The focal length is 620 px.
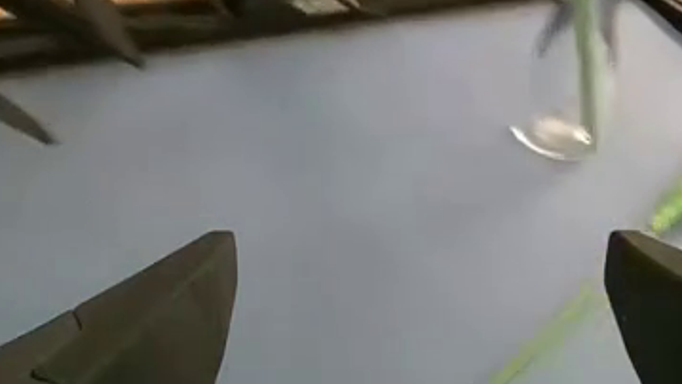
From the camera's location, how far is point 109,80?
0.487 m

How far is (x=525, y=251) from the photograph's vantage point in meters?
0.348

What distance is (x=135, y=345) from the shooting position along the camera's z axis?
7.1 cm

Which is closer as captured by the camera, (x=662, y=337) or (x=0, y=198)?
(x=662, y=337)

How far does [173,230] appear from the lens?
365mm

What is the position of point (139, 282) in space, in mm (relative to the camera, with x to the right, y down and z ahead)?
(-26, 12, 84)

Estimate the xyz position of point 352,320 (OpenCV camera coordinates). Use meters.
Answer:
(0.006, 0.064, 0.316)

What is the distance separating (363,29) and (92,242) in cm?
30.2

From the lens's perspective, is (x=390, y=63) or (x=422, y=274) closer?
(x=422, y=274)

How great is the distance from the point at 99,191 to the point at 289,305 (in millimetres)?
152

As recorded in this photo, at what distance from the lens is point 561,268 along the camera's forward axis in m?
0.339

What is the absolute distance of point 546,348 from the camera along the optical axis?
301 mm

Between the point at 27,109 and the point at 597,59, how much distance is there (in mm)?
395

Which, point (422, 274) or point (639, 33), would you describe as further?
point (639, 33)

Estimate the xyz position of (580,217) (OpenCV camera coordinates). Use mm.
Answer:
(146, 15, 368)

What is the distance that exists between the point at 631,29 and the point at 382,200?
333 mm

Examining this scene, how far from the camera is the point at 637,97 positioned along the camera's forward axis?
0.463m

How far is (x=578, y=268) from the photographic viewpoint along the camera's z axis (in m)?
0.339

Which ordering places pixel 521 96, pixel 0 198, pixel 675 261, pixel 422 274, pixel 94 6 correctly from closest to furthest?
pixel 675 261
pixel 94 6
pixel 422 274
pixel 0 198
pixel 521 96

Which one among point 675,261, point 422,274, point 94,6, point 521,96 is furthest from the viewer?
point 521,96

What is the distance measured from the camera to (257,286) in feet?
1.094

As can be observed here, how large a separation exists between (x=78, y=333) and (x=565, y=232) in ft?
1.084

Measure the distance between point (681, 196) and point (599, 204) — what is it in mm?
47
